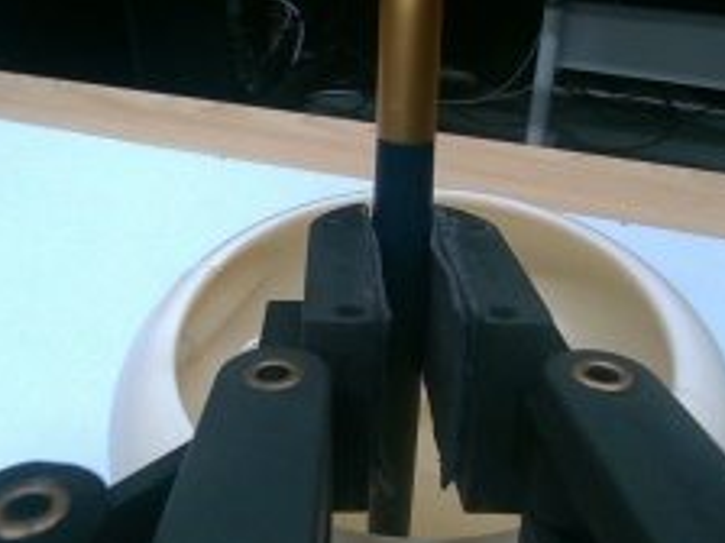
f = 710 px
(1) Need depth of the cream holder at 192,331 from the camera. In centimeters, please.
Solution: The depth is 11.9 centimeters.
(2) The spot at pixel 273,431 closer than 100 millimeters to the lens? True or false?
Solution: True
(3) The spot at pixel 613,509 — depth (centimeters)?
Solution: Roughly 5.8 centimeters.
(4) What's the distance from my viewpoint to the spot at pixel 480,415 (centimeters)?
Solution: Around 8.0 centimeters.
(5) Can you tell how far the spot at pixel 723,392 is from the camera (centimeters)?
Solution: It's roughly 10.6 centimeters from the lens.
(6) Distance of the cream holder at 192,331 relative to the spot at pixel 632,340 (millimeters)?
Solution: Around 73 millimeters, point to point.
